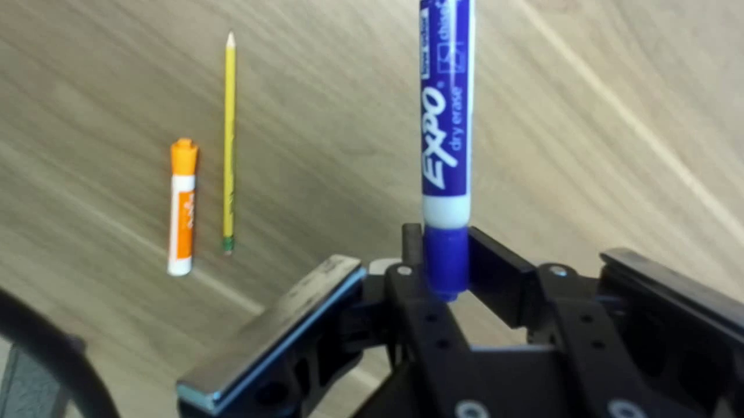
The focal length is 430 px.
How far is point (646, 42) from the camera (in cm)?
31.7
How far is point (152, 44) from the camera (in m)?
0.320
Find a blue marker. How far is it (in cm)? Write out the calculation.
Location: (450, 182)
Edge pixels: (422, 150), (470, 150)
Span in pixels = 470 − 422 = 48 px
Real span ≈ 1.7 cm
Distance = focal length × real span ÷ span in pixels = 430 × 1.7 ÷ 48 = 15.2 cm
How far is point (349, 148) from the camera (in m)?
0.343
